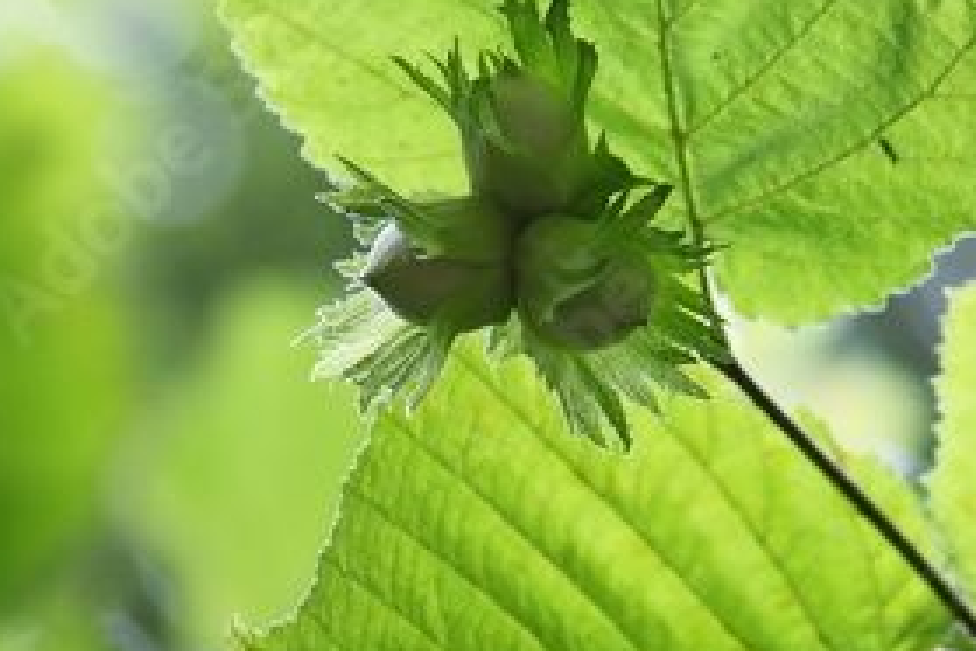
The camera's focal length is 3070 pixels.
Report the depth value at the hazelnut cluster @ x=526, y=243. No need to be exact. About 309 millimetres.
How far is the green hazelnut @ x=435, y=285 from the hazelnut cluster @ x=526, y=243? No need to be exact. About 10 millimetres.
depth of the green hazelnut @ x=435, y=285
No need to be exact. About 310 millimetres.
